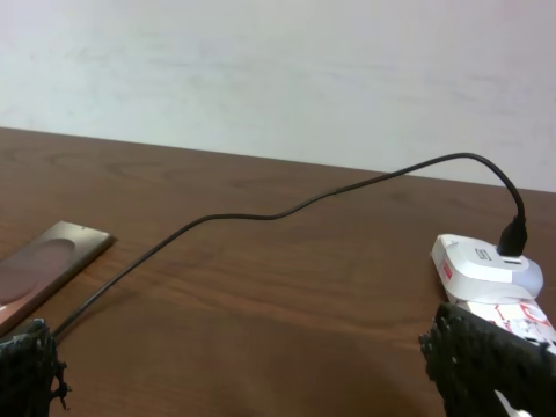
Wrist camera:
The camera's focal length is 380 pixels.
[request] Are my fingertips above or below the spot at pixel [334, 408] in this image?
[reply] above
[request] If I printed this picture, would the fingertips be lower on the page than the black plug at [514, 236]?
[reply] yes
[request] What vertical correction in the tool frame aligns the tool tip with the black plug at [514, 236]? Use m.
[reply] down 0.078 meters
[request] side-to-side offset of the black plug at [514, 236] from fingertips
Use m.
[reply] right 0.231 meters
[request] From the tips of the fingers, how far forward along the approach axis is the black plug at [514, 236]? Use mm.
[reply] 197 millimeters
